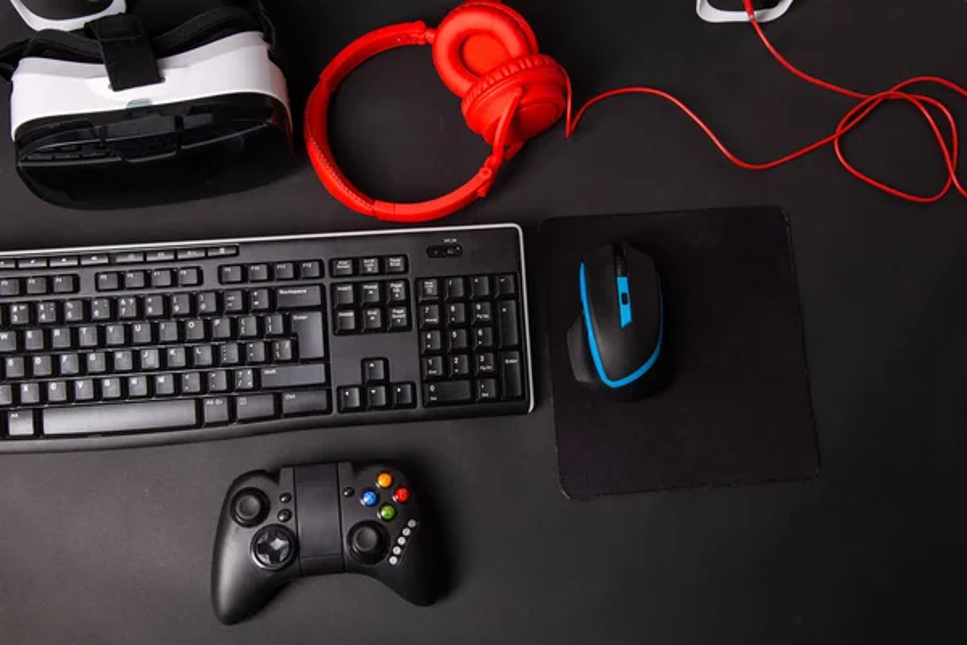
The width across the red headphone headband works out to 5.6 inches.
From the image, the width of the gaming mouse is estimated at 2.5 inches.
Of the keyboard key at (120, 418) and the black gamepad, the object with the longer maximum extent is the black gamepad.
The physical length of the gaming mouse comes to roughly 4.2 inches.
